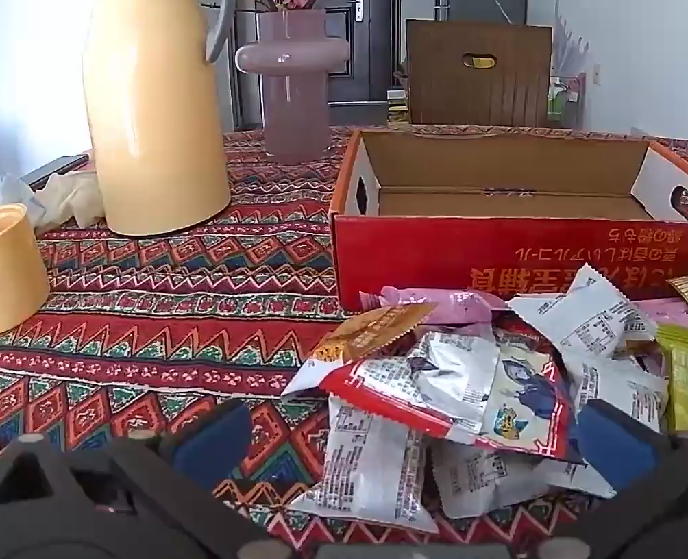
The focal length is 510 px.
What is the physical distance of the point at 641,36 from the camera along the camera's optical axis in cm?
138.9

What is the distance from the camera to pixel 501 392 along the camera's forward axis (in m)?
0.189

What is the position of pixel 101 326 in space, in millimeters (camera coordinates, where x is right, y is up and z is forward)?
(-180, -34, 349)

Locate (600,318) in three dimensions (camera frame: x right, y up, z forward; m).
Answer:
(0.130, -0.020, 0.238)

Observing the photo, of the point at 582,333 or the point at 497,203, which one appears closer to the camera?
the point at 582,333

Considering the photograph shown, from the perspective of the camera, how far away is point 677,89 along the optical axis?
1216 mm

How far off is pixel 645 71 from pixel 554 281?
1.549 m

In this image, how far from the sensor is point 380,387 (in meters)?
0.189

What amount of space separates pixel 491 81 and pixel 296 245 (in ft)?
3.414

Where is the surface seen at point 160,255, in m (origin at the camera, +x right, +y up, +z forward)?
(-0.167, 0.022, 0.444)

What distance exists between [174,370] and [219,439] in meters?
0.201

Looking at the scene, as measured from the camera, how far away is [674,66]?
3.987 feet

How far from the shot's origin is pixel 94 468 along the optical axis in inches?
3.27

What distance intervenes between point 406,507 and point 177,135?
38.7cm

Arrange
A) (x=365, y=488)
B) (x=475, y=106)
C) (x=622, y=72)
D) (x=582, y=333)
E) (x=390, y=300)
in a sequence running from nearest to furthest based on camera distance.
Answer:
(x=365, y=488)
(x=582, y=333)
(x=390, y=300)
(x=475, y=106)
(x=622, y=72)

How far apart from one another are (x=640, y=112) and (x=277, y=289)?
5.332ft

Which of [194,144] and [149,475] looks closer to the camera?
[149,475]

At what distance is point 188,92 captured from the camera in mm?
438

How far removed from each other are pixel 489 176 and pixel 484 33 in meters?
0.913

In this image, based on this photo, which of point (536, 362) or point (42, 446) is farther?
point (536, 362)

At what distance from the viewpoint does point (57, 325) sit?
0.352 metres

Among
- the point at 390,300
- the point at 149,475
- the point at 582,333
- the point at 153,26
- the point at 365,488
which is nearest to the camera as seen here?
the point at 149,475

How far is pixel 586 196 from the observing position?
508 millimetres
